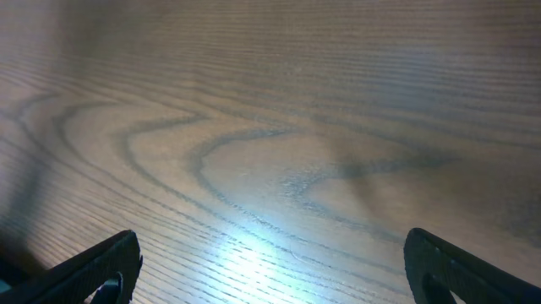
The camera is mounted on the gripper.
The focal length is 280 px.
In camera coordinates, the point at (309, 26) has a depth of 0.23 m.
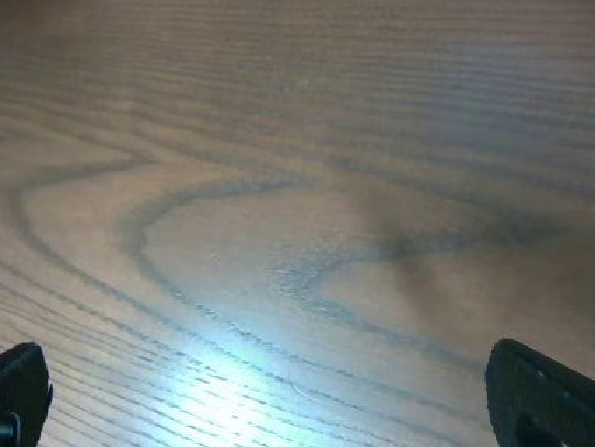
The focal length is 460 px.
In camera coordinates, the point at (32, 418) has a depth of 0.09 m.
